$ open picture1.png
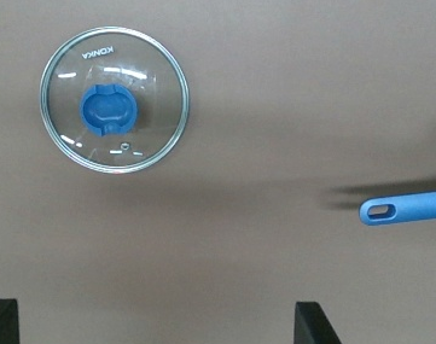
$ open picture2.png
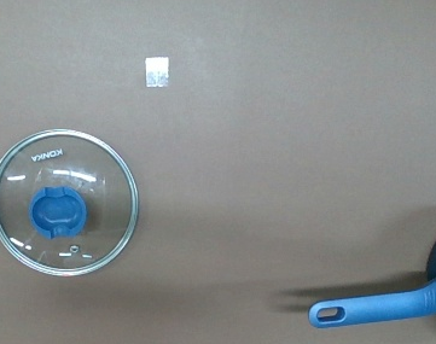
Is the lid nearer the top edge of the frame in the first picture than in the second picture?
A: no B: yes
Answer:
B
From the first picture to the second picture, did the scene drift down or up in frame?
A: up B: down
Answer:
B
